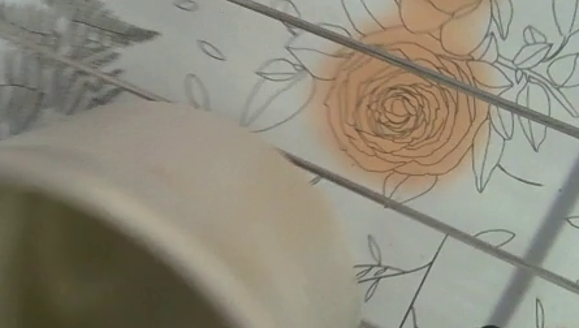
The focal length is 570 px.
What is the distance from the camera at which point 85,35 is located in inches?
6.56

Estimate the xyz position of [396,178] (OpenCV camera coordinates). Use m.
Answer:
(0.029, 0.004, 0.165)

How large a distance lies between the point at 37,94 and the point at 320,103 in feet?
0.293

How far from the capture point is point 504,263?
0.166 metres

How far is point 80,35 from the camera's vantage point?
0.167 meters

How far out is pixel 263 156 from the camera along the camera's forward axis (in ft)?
0.547

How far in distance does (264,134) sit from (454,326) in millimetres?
76

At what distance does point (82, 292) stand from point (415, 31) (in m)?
0.122

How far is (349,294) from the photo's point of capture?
171mm

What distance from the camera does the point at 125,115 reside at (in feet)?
0.540

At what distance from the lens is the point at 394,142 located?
0.164m

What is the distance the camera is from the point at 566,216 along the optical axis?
16.3 centimetres

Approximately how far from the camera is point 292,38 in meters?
0.162

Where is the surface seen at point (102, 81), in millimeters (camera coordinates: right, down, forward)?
(-58, -26, 168)

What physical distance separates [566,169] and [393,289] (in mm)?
55

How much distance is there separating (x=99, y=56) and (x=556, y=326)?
0.151 metres

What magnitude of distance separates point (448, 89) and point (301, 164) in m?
0.044

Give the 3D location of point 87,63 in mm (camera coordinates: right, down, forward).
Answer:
(-63, -32, 168)
